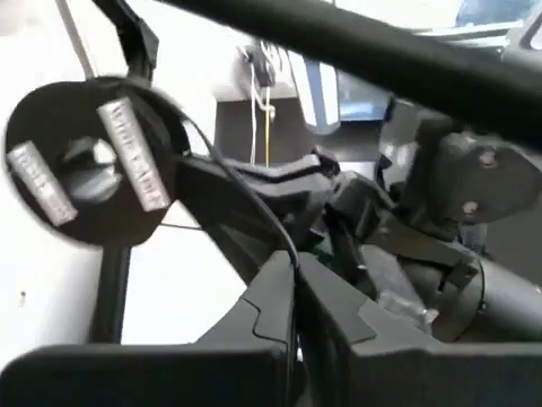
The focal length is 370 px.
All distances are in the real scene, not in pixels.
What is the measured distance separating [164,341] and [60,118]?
9.084 ft

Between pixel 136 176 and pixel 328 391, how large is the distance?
11.0 centimetres

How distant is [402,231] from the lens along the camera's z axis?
0.175 m

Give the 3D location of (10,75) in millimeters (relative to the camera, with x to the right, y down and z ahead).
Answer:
(-1992, -980, 2695)

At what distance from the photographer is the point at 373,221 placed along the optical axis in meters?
0.180

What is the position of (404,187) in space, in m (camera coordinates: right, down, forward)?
(0.065, -0.008, 0.179)

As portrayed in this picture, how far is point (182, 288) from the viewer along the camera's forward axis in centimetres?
275.2

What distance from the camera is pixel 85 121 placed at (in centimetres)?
14.0

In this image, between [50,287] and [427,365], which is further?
[50,287]

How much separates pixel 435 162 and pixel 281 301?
0.123 meters

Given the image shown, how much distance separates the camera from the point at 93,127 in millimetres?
141

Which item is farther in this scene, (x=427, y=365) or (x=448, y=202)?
(x=448, y=202)

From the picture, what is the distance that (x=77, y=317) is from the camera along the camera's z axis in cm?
252.5

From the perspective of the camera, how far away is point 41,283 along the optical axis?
2.407m

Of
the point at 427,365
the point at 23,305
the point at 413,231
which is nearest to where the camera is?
the point at 427,365

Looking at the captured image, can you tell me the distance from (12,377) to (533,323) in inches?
8.65

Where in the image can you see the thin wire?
(268, 210)

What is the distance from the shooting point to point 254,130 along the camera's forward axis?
11.367 feet
